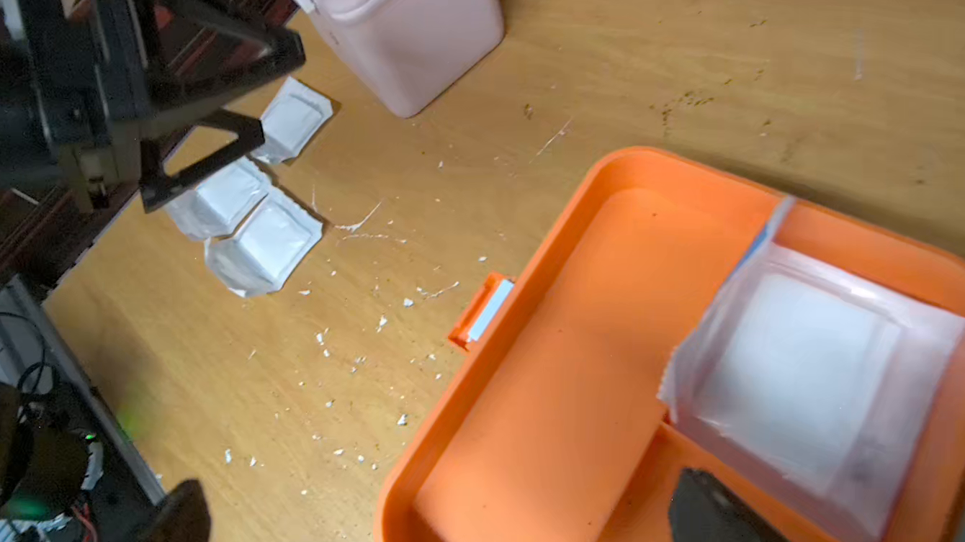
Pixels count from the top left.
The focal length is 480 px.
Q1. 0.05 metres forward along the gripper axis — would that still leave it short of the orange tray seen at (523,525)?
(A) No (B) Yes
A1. B

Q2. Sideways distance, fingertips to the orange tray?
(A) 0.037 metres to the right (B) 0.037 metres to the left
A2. A

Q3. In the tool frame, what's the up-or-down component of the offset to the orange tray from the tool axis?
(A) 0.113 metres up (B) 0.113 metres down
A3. B

